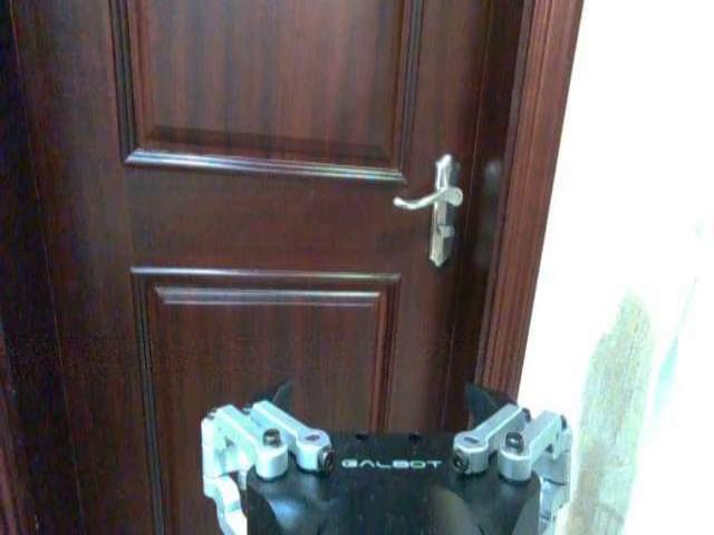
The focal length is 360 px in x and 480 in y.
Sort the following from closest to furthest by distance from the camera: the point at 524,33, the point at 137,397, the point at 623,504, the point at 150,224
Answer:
the point at 524,33, the point at 150,224, the point at 137,397, the point at 623,504

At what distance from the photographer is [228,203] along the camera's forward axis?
0.616 meters

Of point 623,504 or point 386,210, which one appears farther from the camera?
point 623,504

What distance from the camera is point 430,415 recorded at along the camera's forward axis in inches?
30.55

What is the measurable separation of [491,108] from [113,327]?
2.308 feet

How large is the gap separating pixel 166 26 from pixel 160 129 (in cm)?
11.6

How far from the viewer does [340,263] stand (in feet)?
2.198

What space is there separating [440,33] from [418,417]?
0.556 m

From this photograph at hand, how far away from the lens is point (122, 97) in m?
0.559

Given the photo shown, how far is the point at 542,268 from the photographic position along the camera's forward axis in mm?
621

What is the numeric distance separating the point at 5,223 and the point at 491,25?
0.762 meters

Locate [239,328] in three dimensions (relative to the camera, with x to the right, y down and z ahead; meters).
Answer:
(-0.226, 0.080, 0.666)

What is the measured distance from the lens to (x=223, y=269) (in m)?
0.638

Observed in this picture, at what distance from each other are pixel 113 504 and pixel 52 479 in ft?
0.396

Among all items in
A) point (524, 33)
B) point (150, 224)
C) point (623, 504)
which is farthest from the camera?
point (623, 504)

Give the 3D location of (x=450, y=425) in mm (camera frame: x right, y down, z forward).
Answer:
(177, 237, 742)

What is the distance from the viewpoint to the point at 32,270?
55.8 centimetres

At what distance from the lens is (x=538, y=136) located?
1.796ft

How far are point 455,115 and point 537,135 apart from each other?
0.481ft

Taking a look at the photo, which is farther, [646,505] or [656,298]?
[646,505]

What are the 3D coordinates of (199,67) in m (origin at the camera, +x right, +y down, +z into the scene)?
(-0.256, -0.237, 0.568)

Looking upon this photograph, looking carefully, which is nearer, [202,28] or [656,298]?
[202,28]

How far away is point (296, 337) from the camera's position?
2.255 feet
